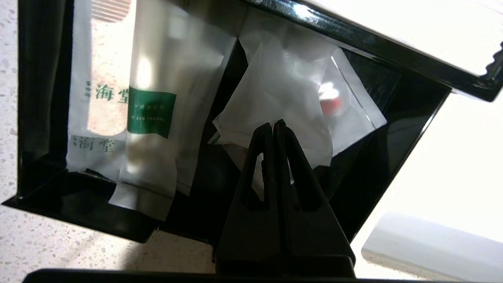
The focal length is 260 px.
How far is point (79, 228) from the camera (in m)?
0.211
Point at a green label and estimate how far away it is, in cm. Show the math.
Location: (151, 112)
Edges: (128, 109), (172, 116)
Span in pixels = sqrt((172 - 128)**2 + (116 - 109)**2) = 45 px
Actual span ~ 2.5 cm
Depth = focal length * actual span / span in pixels = 260 * 2.5 / 45 = 14.4 cm
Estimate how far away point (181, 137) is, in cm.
16.0
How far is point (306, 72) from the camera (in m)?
0.147
